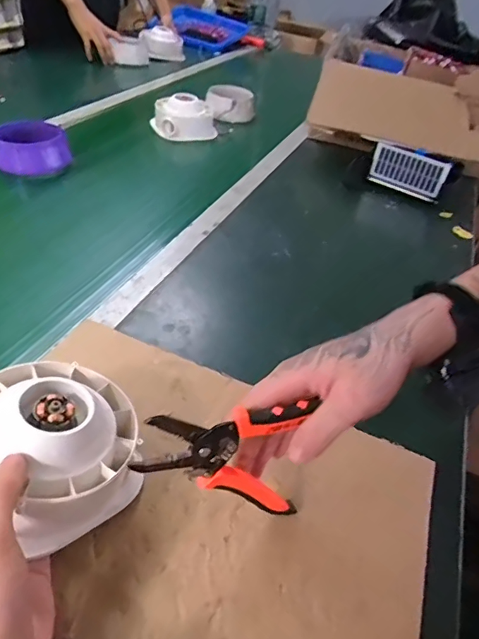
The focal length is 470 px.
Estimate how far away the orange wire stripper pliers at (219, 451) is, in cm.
34.0
